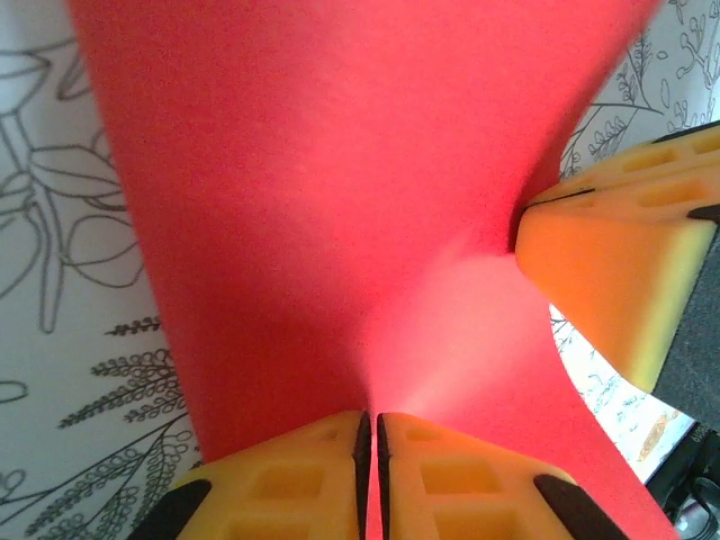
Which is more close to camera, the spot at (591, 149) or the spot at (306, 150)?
spot at (306, 150)
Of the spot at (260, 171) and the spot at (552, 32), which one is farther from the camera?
spot at (552, 32)
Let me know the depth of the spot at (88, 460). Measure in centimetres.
6.0
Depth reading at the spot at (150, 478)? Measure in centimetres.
6.7
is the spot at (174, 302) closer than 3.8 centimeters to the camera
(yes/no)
No
